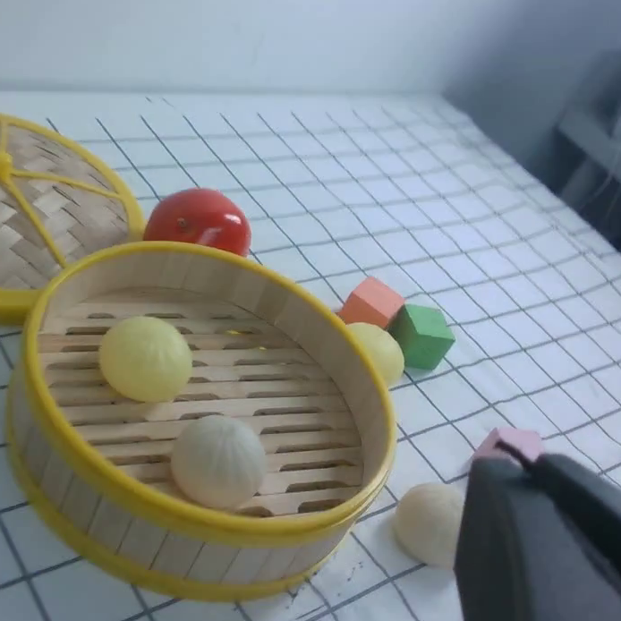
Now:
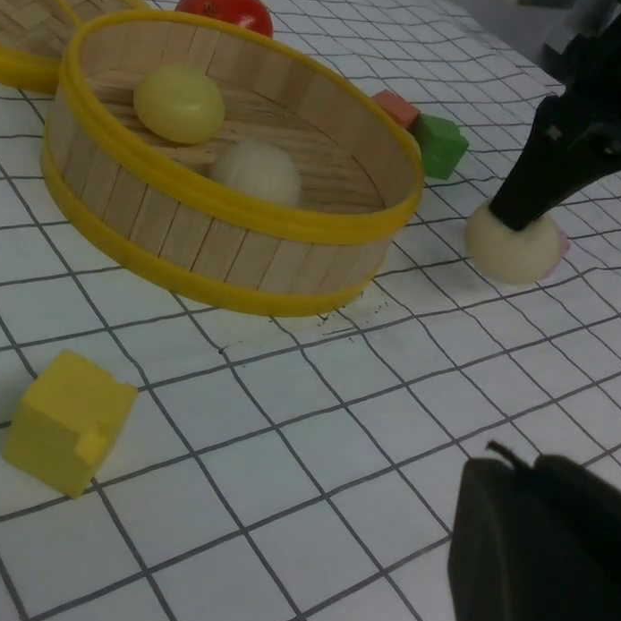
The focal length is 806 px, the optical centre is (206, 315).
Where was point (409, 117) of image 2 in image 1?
[392, 312]
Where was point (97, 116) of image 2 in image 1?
[53, 419]
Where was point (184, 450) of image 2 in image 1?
out of view
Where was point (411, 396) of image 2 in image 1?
out of view
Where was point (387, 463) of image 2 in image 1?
out of view
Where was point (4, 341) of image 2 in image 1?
out of view
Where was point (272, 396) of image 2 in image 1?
out of view
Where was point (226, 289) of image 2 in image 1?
[187, 583]
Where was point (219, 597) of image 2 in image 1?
out of view
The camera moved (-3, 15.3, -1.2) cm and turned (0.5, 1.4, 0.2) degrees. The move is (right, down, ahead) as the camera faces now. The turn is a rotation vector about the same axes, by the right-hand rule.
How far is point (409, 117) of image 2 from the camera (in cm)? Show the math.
Same point in image 1: (392, 312)
Lens distortion: small
Corrected for the turn = (392, 312) rotated by (-0.5, -1.4, -0.2) degrees = (371, 318)
Disparity in y = 318 − 117 = 201 px
Pixels from centre = 318 − 315 = 3 px
Depth = (focal length × move down − pixels from centre × move ahead) ÷ disparity = (806 × 15.3 − 3 × (-1.2)) ÷ 201 = (12331.8 − (-3.6)) ÷ 201 = 12335.4 ÷ 201 = 61.4 cm
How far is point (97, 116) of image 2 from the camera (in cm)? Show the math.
Same point in image 1: (53, 419)
Lens distortion: small
Corrected for the turn = (53, 419) rotated by (-0.5, -1.4, -0.2) degrees = (33, 427)
Disparity in y = 427 − 116 = 311 px
Pixels from centre = 427 − 315 = 112 px
Depth = (focal length × move down − pixels from centre × move ahead) ÷ disparity = (806 × 15.3 − 112 × (-1.2)) ÷ 311 = (12331.8 − (-134.4)) ÷ 311 = 12466.2 ÷ 311 = 40.1 cm
